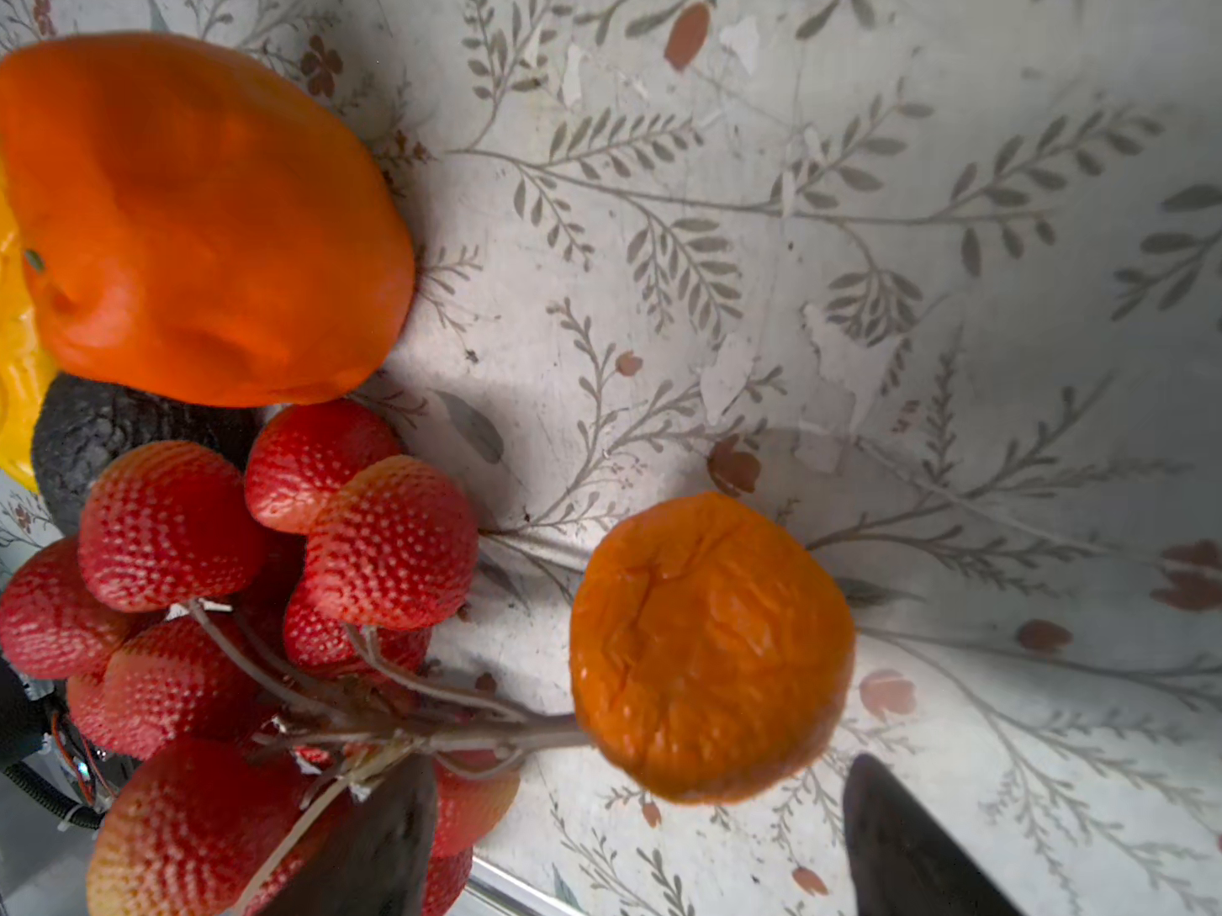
### With the gripper camera fixed, should the avocado be shifted right or left to centre it horizontally?
right

### Looking at the avocado, would the small orange seen at [711, 626] have to come closer to the camera or go farther from it to end up there?
farther

### Does the small orange seen at [711, 626] span less than 10 cm in width? (Y/N)
Y

